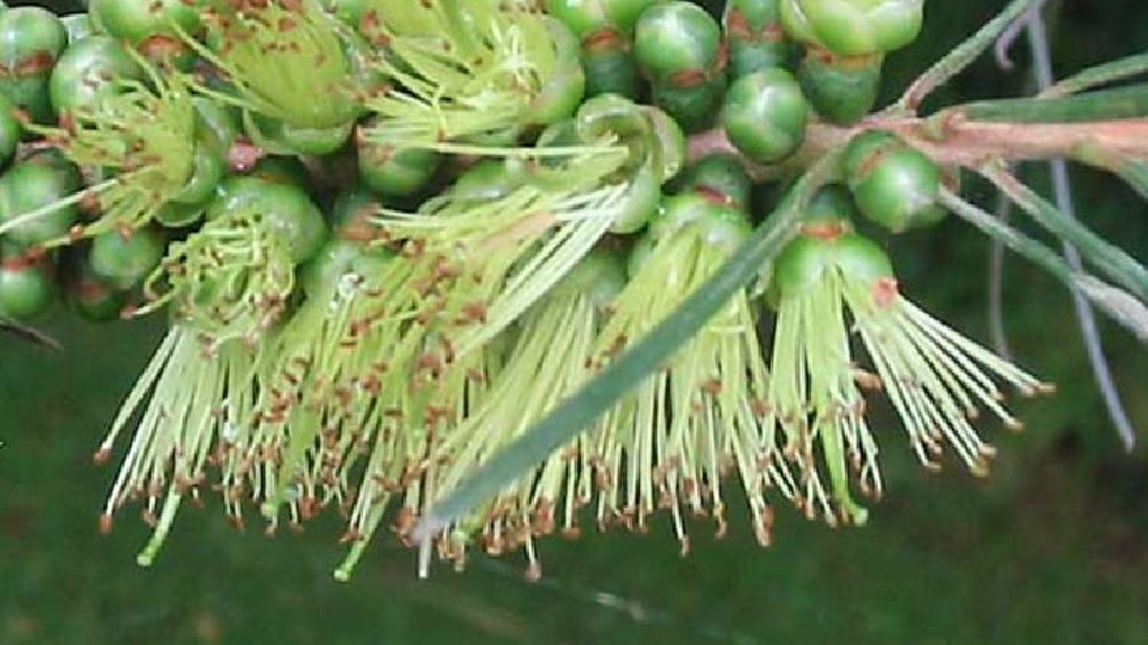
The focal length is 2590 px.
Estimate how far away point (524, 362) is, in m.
0.141
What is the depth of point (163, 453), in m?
0.148
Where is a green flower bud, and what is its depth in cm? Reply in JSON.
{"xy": [756, 26], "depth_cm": 14.0}
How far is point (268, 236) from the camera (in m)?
0.140
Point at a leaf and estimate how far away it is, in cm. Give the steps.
Location: (628, 359)
Endpoints: (421, 547), (836, 167)
Apparent size = √((836 - 421)² + (547 - 167)²) = 563 px
Real size ≈ 2.4 cm
Distance from the camera = focal length × real size / apparent size = 2590 × 2.4 / 563 = 11.0 cm
